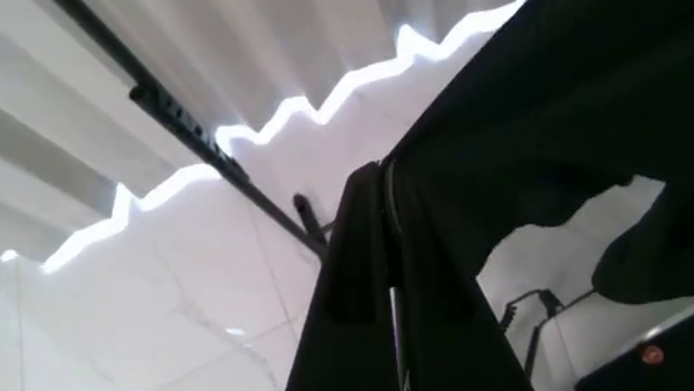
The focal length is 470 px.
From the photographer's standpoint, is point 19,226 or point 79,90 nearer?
point 79,90

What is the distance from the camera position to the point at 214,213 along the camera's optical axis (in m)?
1.26

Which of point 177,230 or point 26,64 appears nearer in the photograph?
point 26,64

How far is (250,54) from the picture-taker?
3.838ft

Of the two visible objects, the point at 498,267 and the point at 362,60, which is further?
the point at 362,60

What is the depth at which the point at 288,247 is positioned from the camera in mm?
1175

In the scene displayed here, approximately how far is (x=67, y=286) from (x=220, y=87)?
692mm

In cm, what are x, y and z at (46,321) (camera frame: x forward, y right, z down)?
(123.2, -81.3, 34.1)

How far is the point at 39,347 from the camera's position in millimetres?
1204

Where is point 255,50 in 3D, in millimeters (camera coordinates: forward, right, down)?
(1167, -232, -366)

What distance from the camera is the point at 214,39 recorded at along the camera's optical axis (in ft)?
3.57

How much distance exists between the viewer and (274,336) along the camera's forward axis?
3.560 ft

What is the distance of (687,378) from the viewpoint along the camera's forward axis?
0.73 m

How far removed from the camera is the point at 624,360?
0.75 metres

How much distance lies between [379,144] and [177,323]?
68.7 cm

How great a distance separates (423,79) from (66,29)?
0.85 metres

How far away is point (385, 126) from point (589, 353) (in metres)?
0.72

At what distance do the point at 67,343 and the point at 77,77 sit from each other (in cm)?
68.3

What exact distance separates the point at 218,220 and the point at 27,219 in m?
0.56

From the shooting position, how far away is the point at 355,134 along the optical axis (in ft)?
4.12

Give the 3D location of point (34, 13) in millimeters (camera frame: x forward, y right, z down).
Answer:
(867, -598, -348)
